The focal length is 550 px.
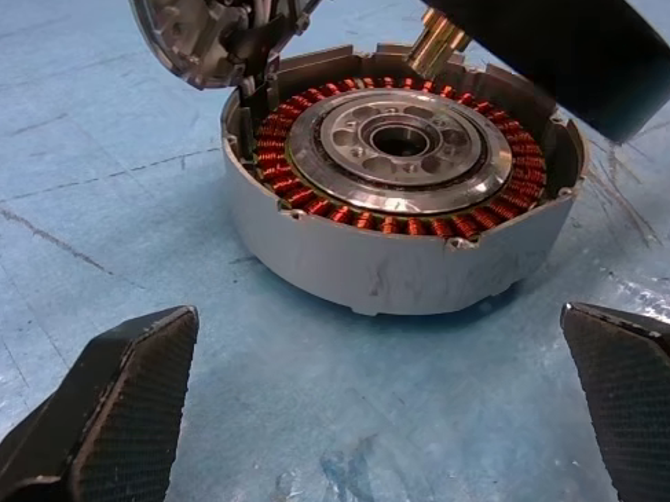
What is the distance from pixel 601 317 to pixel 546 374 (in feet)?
0.128

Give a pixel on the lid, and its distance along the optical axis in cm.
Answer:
[226, 4], 13.0 cm

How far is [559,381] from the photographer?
12.0 cm

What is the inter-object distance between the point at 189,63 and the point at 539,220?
87 mm

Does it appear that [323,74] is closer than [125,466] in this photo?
No

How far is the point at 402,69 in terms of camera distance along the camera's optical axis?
178 millimetres

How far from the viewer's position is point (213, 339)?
127 mm

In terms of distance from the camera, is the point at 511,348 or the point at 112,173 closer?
the point at 511,348

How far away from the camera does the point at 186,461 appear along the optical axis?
0.343 feet

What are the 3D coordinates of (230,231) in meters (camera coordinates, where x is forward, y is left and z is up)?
(0.156, 0.030, 0.005)

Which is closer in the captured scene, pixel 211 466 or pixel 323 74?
pixel 211 466

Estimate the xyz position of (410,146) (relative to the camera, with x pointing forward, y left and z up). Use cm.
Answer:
(15.4, -2.1, 2.9)

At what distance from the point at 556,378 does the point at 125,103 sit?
6.97 inches

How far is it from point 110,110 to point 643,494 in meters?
0.200

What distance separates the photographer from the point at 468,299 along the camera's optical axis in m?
0.126

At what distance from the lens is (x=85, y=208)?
16.1 centimetres

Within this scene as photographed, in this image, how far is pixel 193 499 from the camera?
9.9 centimetres

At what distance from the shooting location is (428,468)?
4.16 inches

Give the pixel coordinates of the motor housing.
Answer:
[377, 266]
